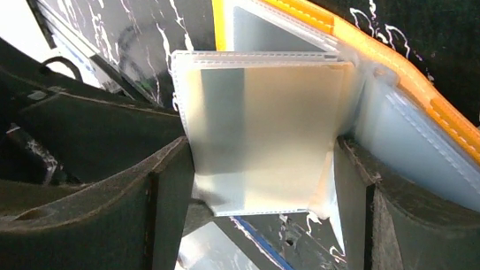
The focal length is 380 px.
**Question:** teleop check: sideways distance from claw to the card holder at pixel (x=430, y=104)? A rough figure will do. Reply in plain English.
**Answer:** The side-to-side move that centers the gripper on the card holder at pixel (x=430, y=104) is 5 centimetres right.

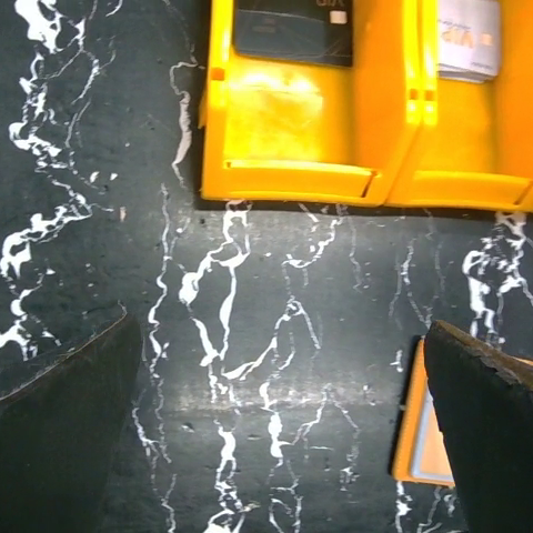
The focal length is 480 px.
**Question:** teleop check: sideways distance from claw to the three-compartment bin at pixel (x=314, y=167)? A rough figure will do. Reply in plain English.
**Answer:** The side-to-side move that centers the gripper on the three-compartment bin is 2 centimetres right.

